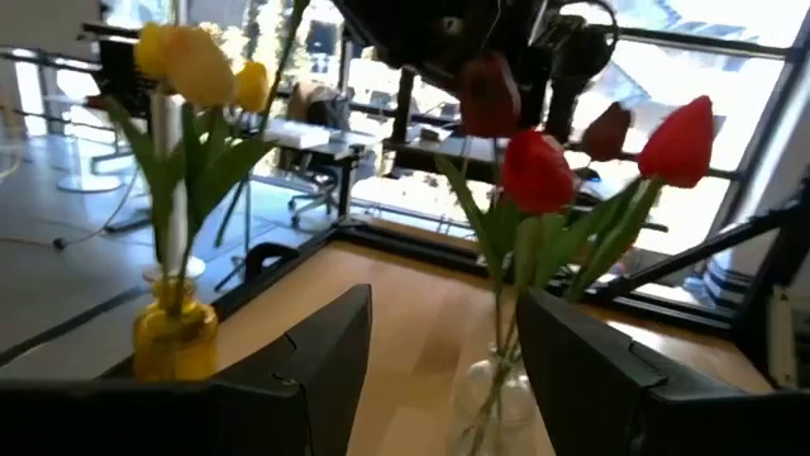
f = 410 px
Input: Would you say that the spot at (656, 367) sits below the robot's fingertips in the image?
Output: yes
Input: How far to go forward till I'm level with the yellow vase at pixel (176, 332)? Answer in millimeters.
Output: 192 millimeters
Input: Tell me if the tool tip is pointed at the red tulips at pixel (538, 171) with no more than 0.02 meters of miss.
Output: no
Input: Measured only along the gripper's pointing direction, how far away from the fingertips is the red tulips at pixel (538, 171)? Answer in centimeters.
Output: 8.3 centimeters
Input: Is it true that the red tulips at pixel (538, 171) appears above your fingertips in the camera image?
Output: yes
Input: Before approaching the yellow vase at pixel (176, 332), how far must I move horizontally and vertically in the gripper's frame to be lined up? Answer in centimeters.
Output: left: 20.4 centimeters, down: 13.9 centimeters
